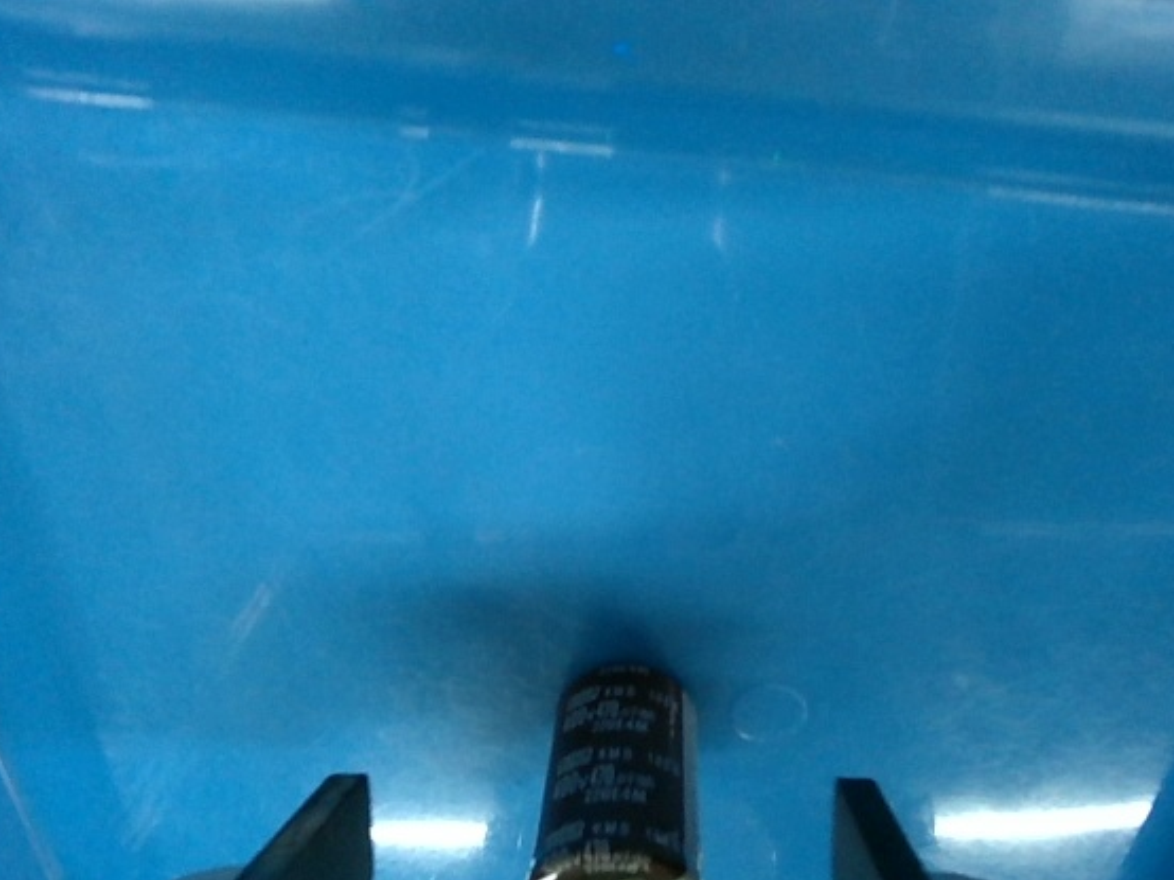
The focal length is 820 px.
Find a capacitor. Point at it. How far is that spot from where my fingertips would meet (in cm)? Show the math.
Where the fingertips would meet: at (601, 826), depth ≈ 16.4 cm
Capacitor: at (615, 813), depth ≈ 13.8 cm
Forward = object depth − fingertip depth = 13.8 − 16.4 = -2.6 cm
Right of the fingertips ≈ 0.4 cm
Down from the fingertips ≈ -1.2 cm
Straight-line distance = √(forward² + right² + down²) = √((-2.6)² + 0.4² + (-1.2)²) = 2.9 cm
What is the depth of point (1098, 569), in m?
0.157
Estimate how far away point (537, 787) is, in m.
0.189
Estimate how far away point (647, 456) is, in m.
0.146
